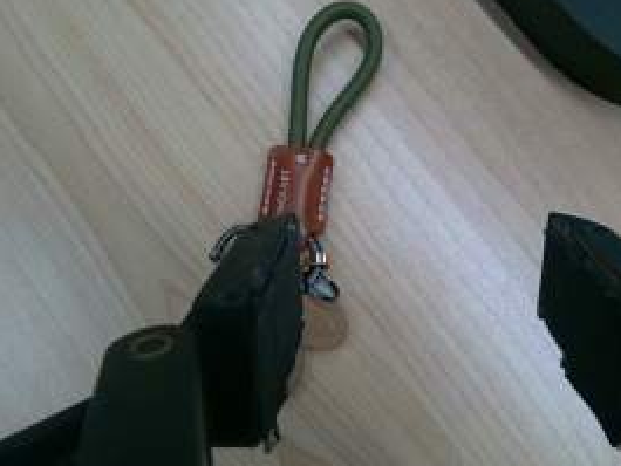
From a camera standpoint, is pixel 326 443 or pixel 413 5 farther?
pixel 413 5

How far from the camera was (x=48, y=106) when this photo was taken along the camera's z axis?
0.725 ft

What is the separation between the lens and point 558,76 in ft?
0.677

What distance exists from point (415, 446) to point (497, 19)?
181 millimetres

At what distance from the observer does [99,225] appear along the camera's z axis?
212 mm

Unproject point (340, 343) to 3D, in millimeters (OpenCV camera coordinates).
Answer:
(12, 41, 193)

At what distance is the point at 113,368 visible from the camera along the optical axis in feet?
0.221

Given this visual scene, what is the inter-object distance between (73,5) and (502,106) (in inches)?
7.32

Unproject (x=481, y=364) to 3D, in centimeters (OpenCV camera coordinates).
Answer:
(6.7, 5.1, 19.3)

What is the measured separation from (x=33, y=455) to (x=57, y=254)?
161mm

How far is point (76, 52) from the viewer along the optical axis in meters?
0.223

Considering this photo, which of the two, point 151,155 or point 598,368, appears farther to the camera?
point 151,155

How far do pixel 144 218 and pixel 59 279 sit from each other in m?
0.039

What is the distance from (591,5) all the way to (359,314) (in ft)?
0.556

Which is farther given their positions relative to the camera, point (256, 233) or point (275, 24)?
point (275, 24)

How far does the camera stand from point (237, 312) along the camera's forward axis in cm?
7.1

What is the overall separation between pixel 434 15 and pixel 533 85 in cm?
5.3

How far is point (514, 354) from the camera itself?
193 millimetres

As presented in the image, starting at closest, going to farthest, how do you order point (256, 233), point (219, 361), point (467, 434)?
point (219, 361), point (256, 233), point (467, 434)

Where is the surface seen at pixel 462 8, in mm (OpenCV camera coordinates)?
(67, -99, 214)

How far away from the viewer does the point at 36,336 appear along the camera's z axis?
0.684 feet

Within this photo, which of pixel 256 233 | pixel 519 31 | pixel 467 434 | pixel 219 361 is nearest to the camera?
pixel 219 361

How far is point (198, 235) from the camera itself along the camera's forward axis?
20.9 cm
